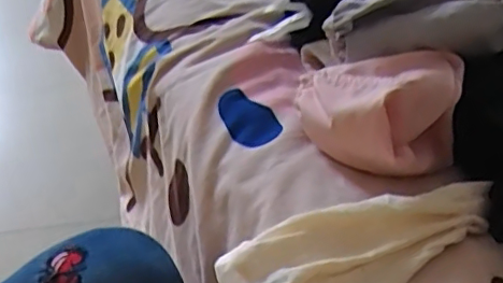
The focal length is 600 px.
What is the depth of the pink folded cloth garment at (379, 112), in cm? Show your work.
Edges: (294, 98), (458, 98)
Physical size ≈ 11.1 cm
Size in the image = 458 − 294 = 164 px
Depth = focal length × physical size ÷ size in the image = 600 × 11.1 ÷ 164 = 40.6 cm
